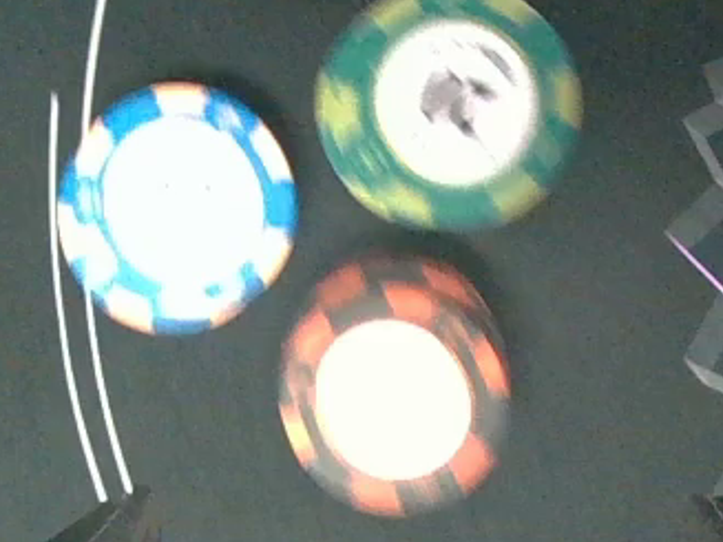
Query: Reading the picture upward from its lower edge, which comes last, the green chip at <445, 91> or the blue-white chip at <175, 213>?
Result: The green chip.
Query: If a cover slid in from the right edge of the image, would the blue-white chip at <175, 213> be hidden after or before the green chip at <445, 91>?
Result: After.
Query: Which side of the green chip at <445, 91> is the inner side, facing the blue-white chip at <175, 213>, in the image, right or left?
Result: Left.
Query: Trimming the image upward from its lower edge, which of the blue-white chip at <175, 213> or the green chip at <445, 91> is the first to be trimmed off?
Result: The blue-white chip.
